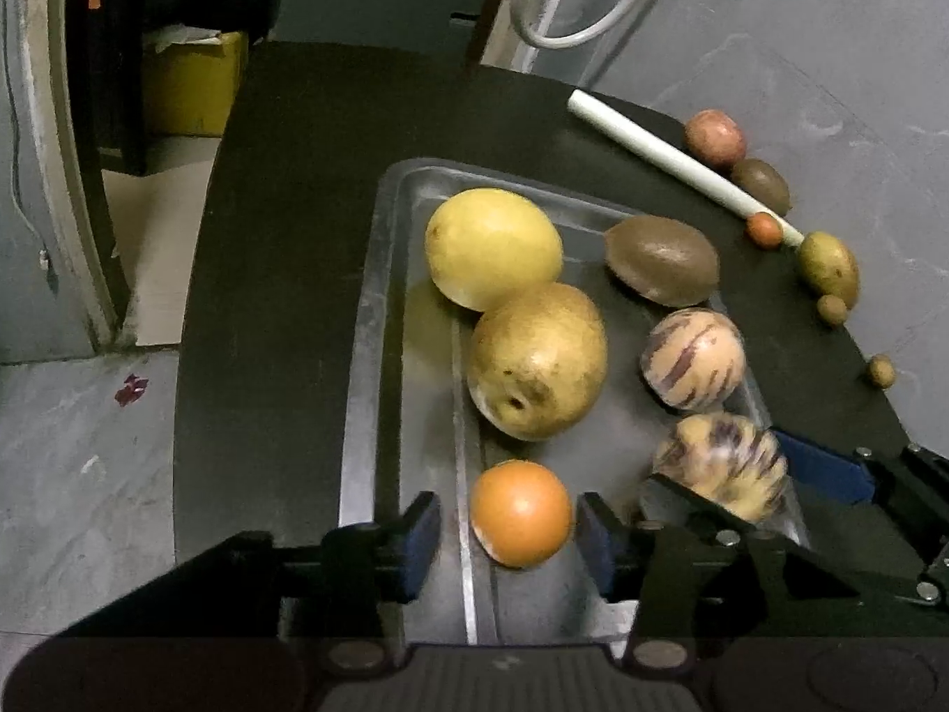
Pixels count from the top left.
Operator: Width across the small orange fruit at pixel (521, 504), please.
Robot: Around 1.3 inches across.
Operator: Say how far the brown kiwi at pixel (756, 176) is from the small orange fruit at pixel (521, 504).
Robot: Approximately 16.4 inches.
